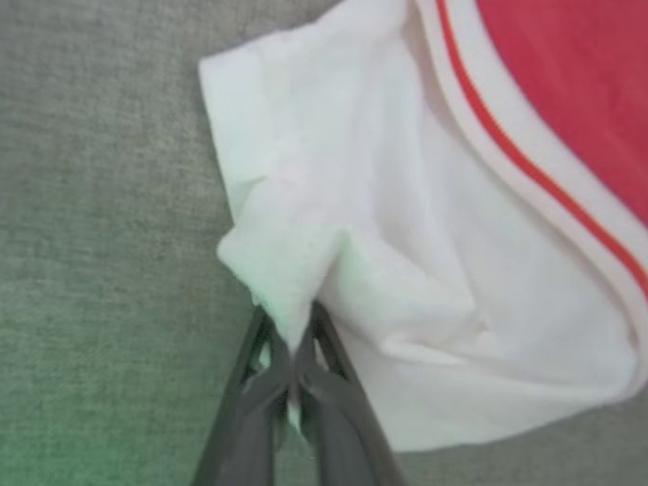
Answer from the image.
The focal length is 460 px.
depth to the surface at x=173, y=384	0.09 m
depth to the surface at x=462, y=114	0.11 m
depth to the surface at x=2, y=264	0.08 m
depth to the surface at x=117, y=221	0.09 m
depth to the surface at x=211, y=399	0.09 m
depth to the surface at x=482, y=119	0.11 m
